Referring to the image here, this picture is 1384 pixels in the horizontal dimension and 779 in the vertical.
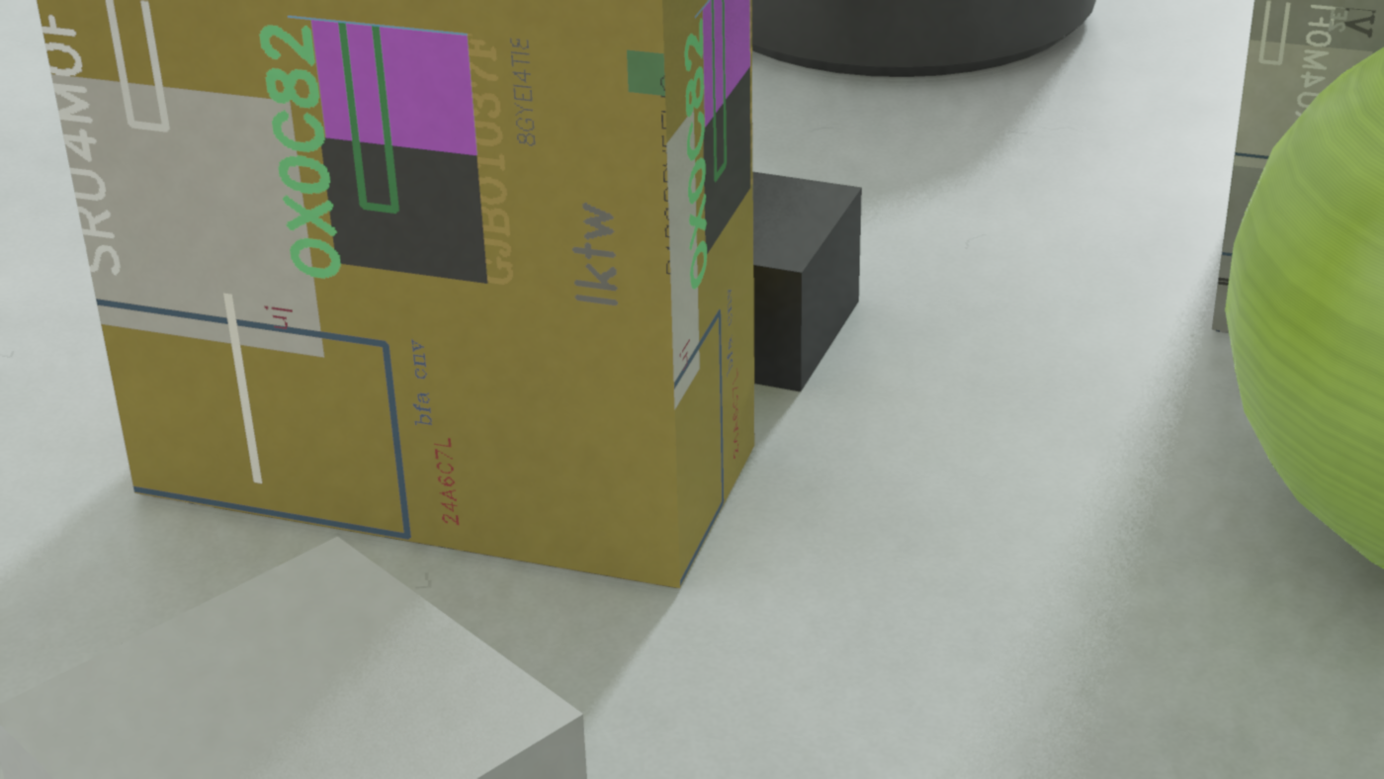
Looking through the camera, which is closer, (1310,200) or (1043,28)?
(1310,200)

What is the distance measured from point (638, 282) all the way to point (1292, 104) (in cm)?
12.1

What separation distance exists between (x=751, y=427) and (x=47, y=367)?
122mm

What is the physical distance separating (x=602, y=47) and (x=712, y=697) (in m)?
0.086

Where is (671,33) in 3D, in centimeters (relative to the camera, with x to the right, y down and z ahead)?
(-0.2, -4.3, 24.7)

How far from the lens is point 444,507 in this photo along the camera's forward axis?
0.292 meters

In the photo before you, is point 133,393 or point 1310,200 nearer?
point 1310,200

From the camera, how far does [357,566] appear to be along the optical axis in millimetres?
223

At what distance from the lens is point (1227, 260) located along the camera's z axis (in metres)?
0.338

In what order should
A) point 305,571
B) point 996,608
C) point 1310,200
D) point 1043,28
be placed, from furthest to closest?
point 1043,28
point 996,608
point 1310,200
point 305,571

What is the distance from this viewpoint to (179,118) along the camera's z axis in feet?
0.891

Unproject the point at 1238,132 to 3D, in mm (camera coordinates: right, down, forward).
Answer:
(87, -41, 326)

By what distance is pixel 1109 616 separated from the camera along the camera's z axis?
11.05 inches

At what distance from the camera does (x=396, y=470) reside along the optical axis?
29.2cm

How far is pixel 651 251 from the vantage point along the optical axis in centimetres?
26.0

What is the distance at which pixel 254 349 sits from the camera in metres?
0.288

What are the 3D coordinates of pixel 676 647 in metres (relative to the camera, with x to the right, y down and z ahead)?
(-0.002, 0.035, 0.277)

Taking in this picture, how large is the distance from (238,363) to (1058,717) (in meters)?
0.124

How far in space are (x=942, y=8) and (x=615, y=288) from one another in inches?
7.48

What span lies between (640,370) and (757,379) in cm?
6.7

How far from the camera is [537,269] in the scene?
0.266 metres

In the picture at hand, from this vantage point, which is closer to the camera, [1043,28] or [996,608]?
[996,608]

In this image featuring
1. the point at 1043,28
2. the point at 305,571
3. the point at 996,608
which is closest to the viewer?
the point at 305,571
